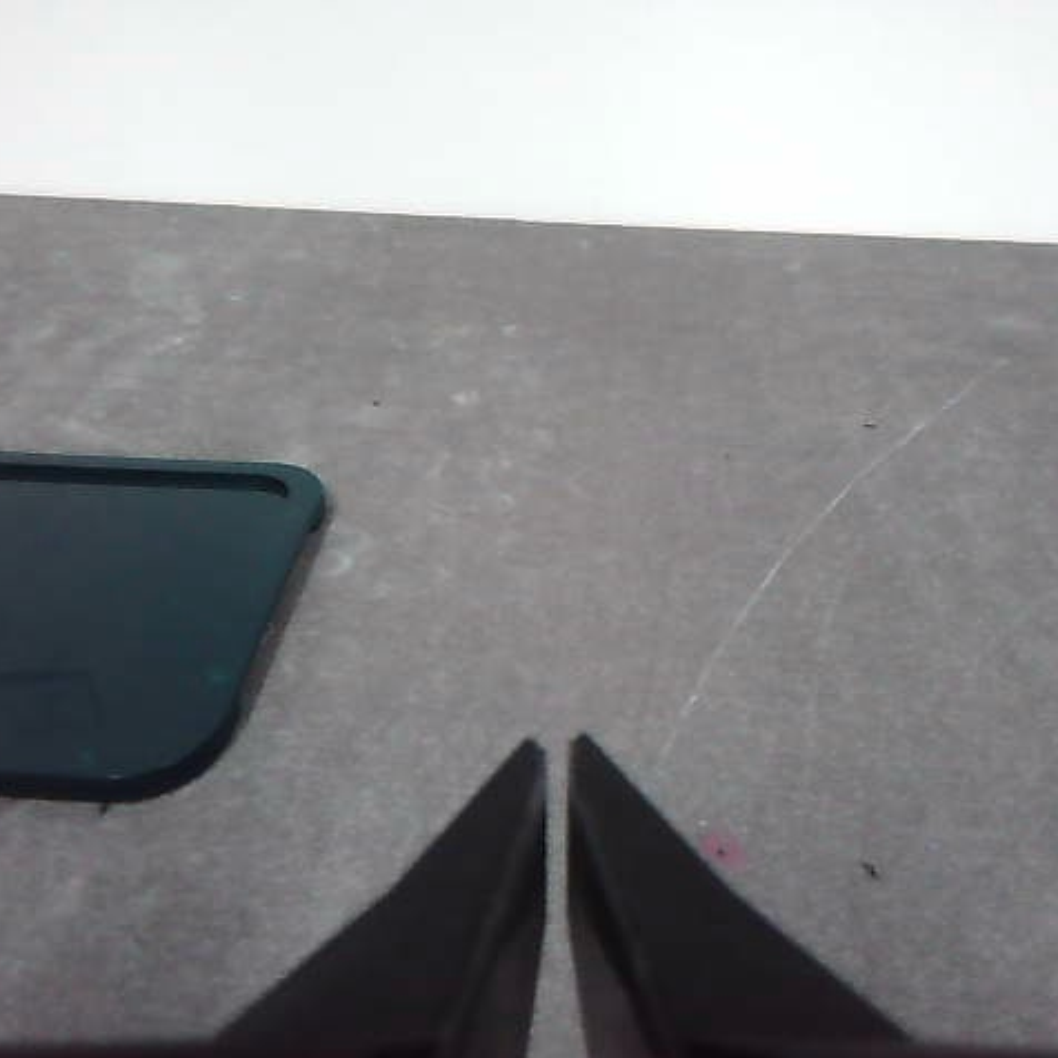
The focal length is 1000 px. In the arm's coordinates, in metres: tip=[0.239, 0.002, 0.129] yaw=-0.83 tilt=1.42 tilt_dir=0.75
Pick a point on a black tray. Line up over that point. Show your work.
Black tray: pixel (34, 625)
Where the gripper would land: below the picture
Error right in the picture: about -0.162 m
Error up in the picture: about 0.165 m
Picture right, in the arm's axes = (cos(yaw), sin(yaw)) = (cos(-0.83), sin(-0.83)) = (0.675, -0.738)
Picture up, in the arm's axes = (-sin(yaw), cos(yaw)) = (0.738, 0.675)
Move = error right * picture right + error up * picture up = -0.162 * (0.675, -0.738) + 0.165 * (0.738, 0.675) = (0.012, 0.231) m
New position = tip + move = (0.239, 0.002) + (0.012, 0.231) = (0.251, 0.233) m
Length of the move = sqrt(0.012^2 + 0.231^2) = 0.231 m
Already lined up (within 0.02 m)? 0.231 >= 0.02, so no
